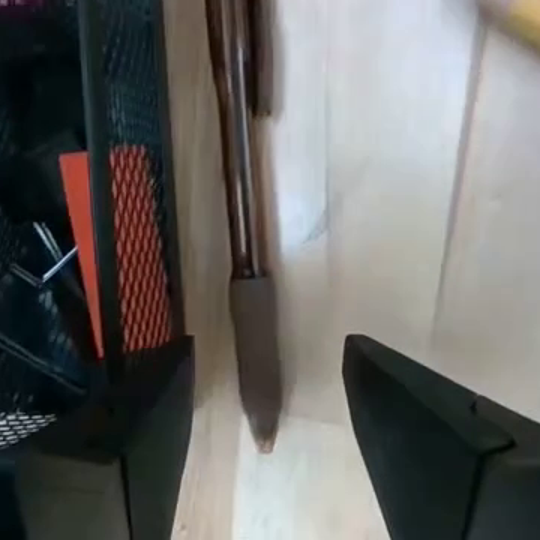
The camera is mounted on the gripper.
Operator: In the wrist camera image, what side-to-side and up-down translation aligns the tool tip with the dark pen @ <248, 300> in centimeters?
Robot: left by 0.5, up by 0.9
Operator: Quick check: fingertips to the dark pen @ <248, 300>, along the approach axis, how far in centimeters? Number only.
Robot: 1.3
